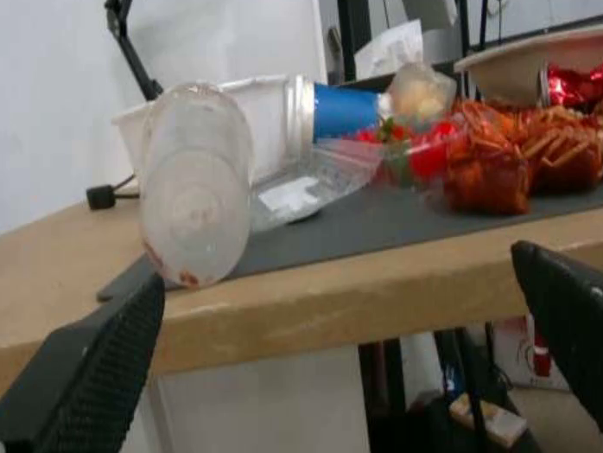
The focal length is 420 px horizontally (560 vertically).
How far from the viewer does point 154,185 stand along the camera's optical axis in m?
0.211

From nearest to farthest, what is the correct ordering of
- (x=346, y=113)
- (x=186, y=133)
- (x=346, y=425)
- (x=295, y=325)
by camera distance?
(x=295, y=325)
(x=186, y=133)
(x=346, y=113)
(x=346, y=425)

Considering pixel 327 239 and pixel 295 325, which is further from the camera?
pixel 327 239

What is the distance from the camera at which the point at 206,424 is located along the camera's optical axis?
0.979 meters

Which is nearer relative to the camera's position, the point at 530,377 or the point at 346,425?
the point at 346,425

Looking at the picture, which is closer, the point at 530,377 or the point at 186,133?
the point at 186,133

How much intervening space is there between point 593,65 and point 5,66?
0.996 meters

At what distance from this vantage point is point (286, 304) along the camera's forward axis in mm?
197

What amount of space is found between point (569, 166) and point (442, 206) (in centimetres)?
7.1

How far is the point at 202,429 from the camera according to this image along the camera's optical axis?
3.218 feet

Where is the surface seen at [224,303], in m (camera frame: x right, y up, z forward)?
(-0.037, -0.028, 0.203)

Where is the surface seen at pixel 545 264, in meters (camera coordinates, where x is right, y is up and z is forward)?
(0.064, -0.008, 0.111)

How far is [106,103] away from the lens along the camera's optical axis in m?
0.858

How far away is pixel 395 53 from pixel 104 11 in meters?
0.566

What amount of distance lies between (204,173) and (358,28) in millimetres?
811

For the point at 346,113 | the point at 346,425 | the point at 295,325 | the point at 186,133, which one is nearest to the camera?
the point at 295,325

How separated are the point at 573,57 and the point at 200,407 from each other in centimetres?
86.9

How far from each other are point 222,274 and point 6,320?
0.139 meters

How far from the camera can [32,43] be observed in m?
0.840

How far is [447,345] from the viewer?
4.946 feet

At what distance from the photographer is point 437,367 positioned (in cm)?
117.6

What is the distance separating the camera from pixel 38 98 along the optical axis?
0.861m

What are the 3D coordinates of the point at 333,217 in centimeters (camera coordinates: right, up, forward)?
(2.2, 0.4, 29.7)
